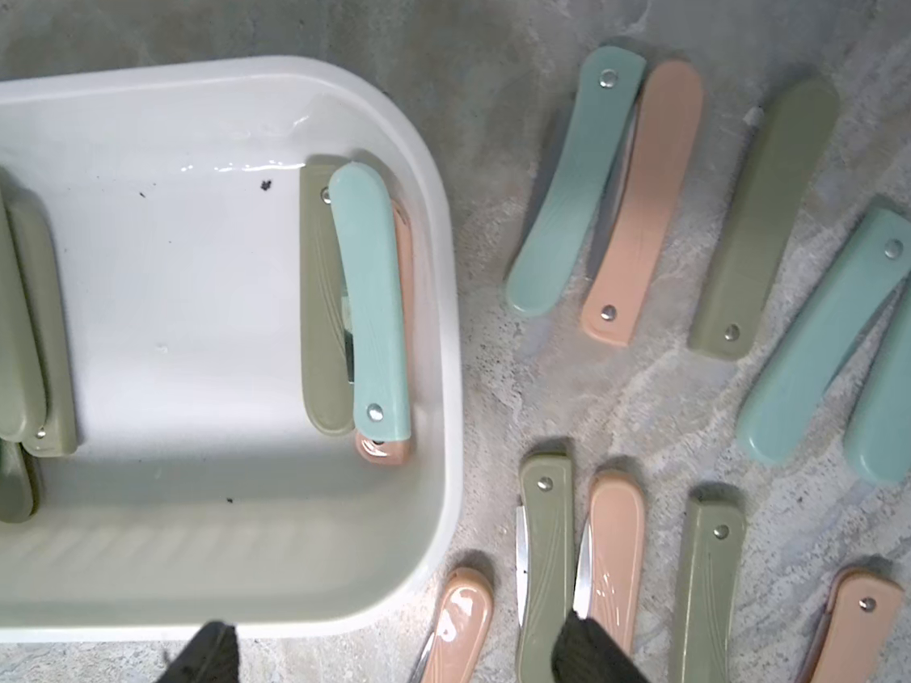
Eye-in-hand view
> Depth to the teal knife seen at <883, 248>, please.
20.3 centimetres
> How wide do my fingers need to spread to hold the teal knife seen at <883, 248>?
2.4 centimetres
